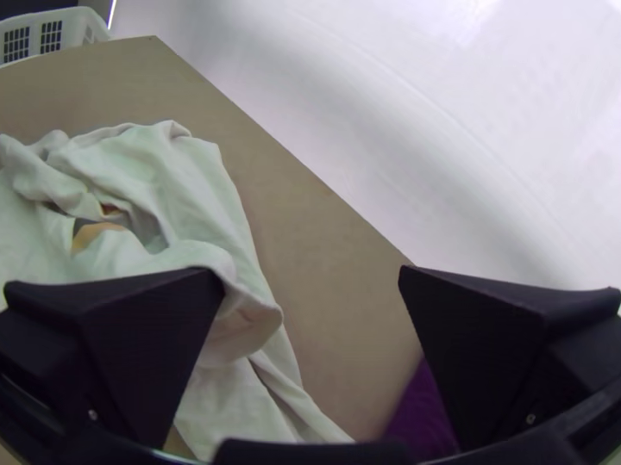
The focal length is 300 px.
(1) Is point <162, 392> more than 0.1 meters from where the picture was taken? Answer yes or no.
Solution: No
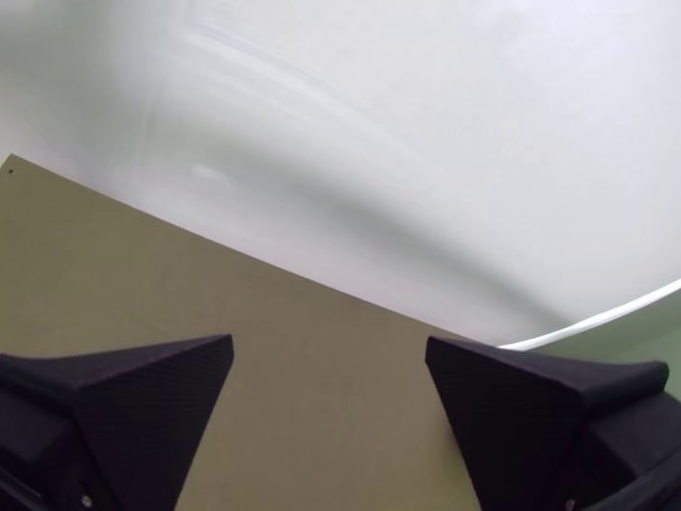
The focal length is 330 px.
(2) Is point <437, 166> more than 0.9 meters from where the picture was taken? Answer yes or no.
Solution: No
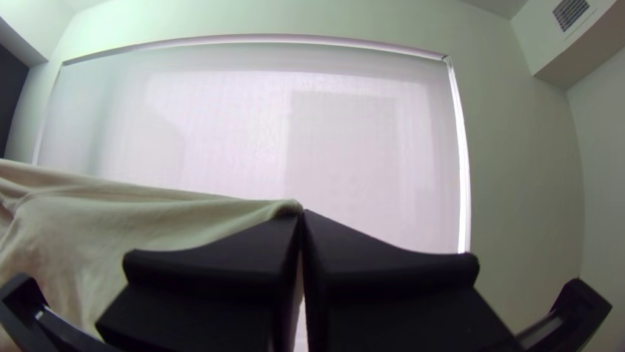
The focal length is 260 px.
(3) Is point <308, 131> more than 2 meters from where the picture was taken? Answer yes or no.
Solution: No
